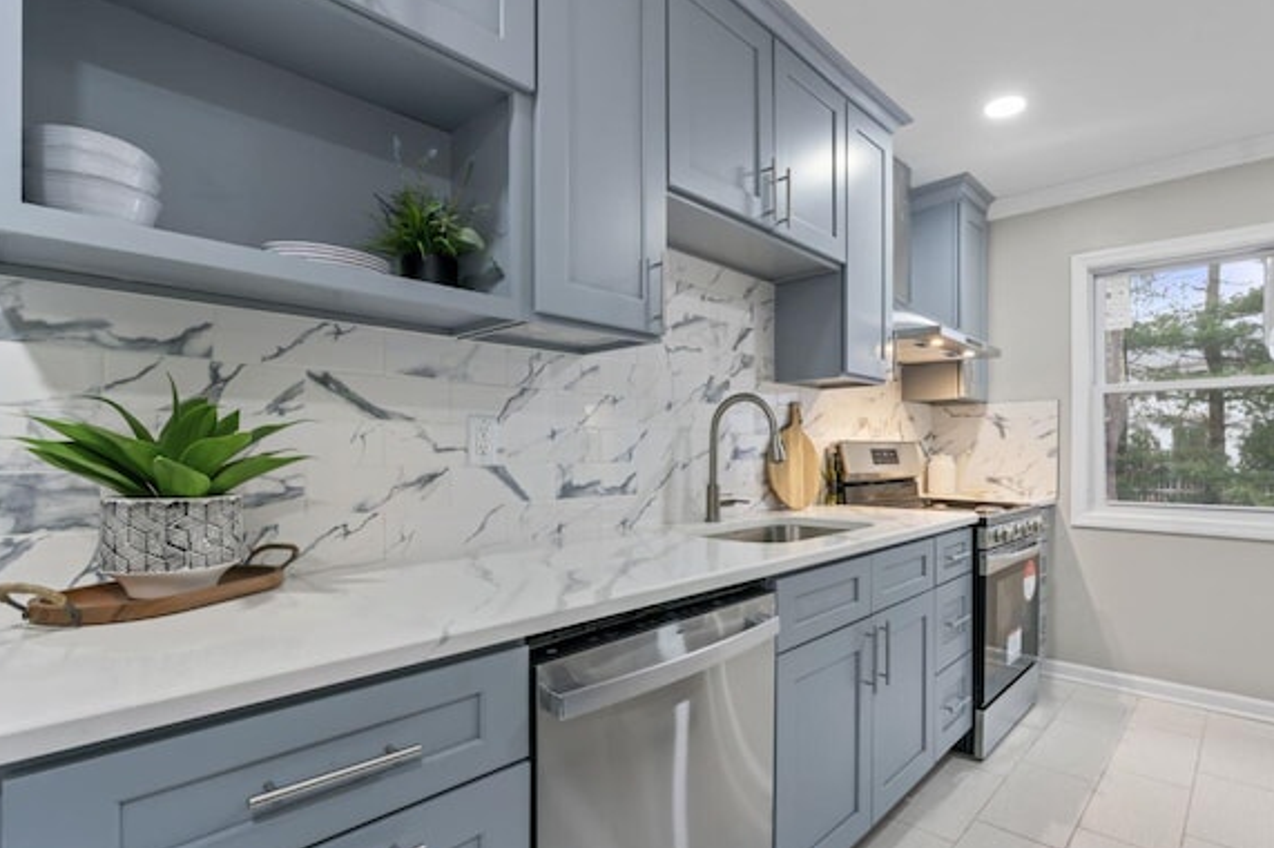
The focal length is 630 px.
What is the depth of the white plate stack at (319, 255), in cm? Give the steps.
Edges: (263, 243), (391, 264)
Physical span: about 22.5 cm
Apparent span = sqrt((391 - 263)^2 + (264 - 243)^2) = 130 px
Distance from the camera = focal length * physical span / apparent span = 630 * 22.5 / 130 = 109.0 cm
